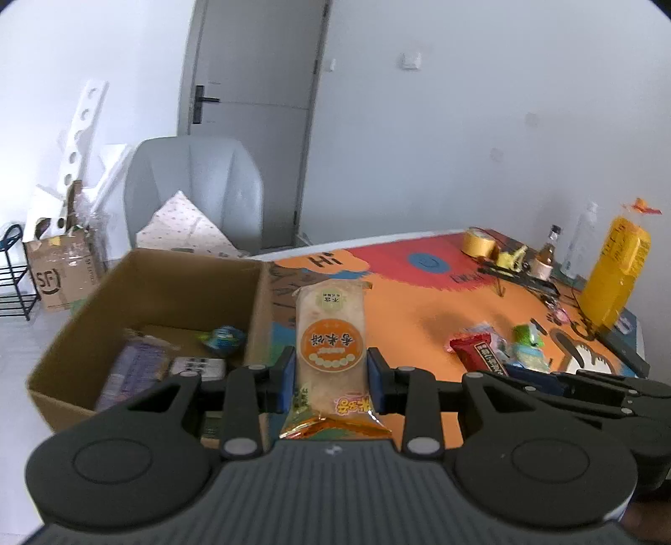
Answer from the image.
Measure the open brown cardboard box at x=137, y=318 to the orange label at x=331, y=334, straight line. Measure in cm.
Approximately 26.5 cm.
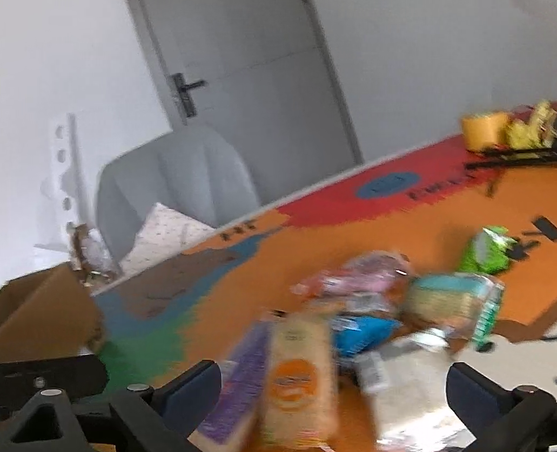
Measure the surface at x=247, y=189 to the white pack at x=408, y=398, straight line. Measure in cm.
Approximately 96.1 cm.
